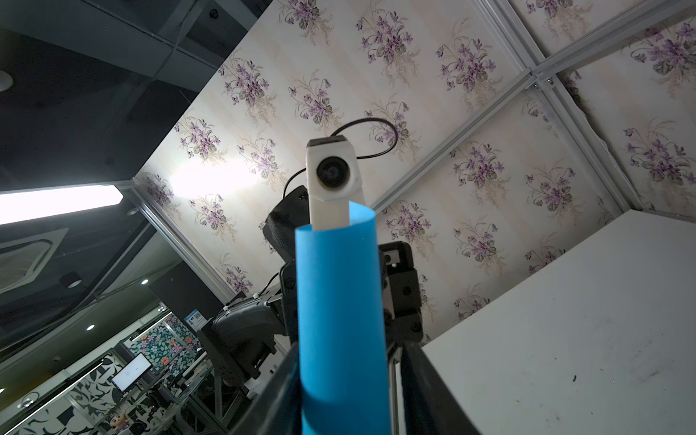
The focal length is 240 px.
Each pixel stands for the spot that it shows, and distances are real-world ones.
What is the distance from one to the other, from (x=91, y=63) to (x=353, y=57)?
2.570 metres

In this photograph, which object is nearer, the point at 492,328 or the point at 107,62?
the point at 492,328

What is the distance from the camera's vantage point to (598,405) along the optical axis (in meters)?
0.360

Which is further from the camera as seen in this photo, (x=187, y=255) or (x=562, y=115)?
(x=187, y=255)

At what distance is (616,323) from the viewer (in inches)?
16.69

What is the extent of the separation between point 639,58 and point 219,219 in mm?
1000

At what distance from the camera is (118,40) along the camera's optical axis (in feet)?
5.858

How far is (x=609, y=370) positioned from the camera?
381 millimetres

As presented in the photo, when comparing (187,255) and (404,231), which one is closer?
(404,231)

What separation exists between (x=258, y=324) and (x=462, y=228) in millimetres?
572

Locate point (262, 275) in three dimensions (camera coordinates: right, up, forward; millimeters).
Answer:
(-284, -178, 786)

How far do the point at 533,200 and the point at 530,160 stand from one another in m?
0.099

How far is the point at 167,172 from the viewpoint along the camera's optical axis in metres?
0.745

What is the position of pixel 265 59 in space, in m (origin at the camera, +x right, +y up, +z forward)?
(-0.225, 0.386, 0.647)

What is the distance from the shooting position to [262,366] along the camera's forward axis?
0.447 m

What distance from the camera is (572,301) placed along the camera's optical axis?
1.663 ft

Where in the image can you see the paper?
[338,301]

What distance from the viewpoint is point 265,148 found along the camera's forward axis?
0.702 m
